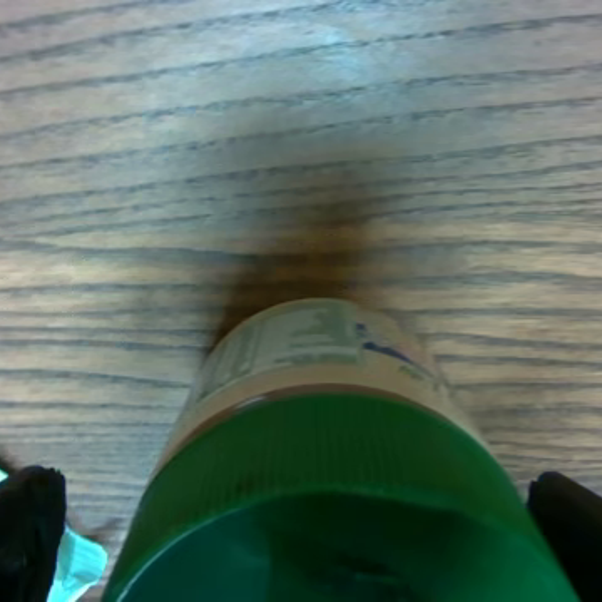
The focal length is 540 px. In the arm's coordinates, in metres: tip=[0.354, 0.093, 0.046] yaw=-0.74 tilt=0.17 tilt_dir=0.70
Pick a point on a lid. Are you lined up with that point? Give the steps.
Lid: at (333, 499)
Spot straight below the gripper: (294, 377)
Offset right in the picture ~ 0.004 m
Offset up in the picture ~ 0.018 m (as if seen from straight overhead; perspective puts the point's pixel below the landing spot)
Picture right, in the arm's axes = (cos(yaw), sin(yaw)) = (cos(-0.74), sin(-0.74)) = (0.738, -0.674)
Picture up, in the arm's axes = (-sin(yaw), cos(yaw)) = (0.674, 0.738)
Move = offset right * picture right + offset up * picture up = 0.004 * (0.738, -0.674) + 0.018 * (0.674, 0.738) = (0.015, 0.011) m
New position = tip + move = (0.354, 0.093) + (0.015, 0.011) = (0.369, 0.104) m
Distance to move = sqrt(0.015**2 + 0.011**2) = 0.019 m
Lined up (within 0.02 m)? 0.019 < 0.02, so yes
